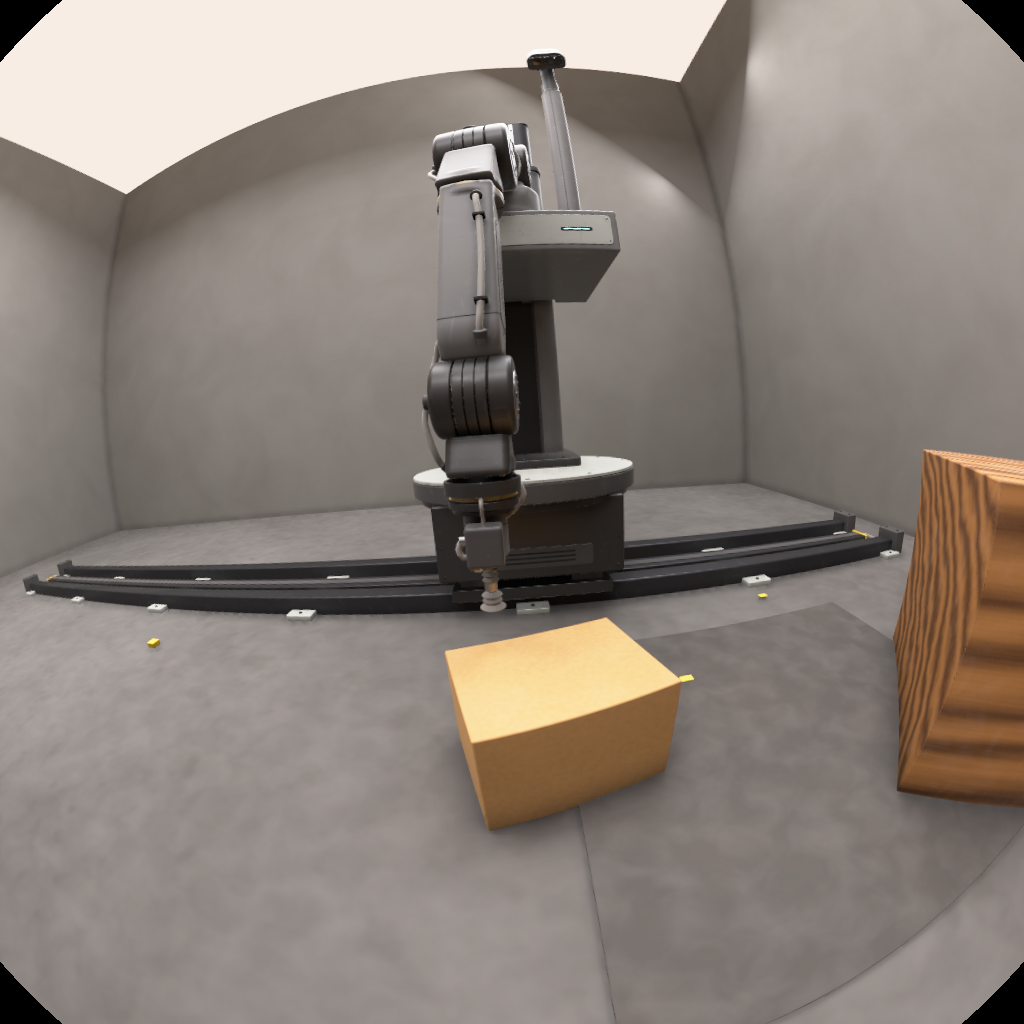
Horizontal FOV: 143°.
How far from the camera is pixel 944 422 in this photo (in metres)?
0.662

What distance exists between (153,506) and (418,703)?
2546 millimetres

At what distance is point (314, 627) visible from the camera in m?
0.696

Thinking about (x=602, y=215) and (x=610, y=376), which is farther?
(x=610, y=376)

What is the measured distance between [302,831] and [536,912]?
223mm

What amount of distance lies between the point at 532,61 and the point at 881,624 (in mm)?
1460

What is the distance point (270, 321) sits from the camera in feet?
5.535

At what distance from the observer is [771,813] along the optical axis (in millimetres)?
242

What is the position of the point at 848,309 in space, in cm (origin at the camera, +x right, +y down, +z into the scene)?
(116.6, -70.2, 96.2)

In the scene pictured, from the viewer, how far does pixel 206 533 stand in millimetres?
1612

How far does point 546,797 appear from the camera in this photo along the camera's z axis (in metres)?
0.292

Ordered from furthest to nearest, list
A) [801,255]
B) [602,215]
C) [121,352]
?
[121,352], [801,255], [602,215]

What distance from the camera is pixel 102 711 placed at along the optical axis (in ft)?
1.160

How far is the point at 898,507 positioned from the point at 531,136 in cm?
231.0

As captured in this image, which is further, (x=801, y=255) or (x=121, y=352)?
(x=121, y=352)

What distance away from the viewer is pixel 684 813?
272 mm

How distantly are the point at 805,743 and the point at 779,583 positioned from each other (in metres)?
0.482

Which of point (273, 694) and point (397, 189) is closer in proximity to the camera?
point (273, 694)

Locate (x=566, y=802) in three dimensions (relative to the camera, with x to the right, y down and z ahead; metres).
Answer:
(0.048, 0.258, 0.300)

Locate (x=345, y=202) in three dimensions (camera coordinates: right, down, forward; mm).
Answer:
(-851, -1583, 1562)

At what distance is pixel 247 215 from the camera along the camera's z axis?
1.538 m

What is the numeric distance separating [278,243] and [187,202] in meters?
0.985

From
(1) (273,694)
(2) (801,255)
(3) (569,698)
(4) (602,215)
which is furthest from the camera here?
(2) (801,255)
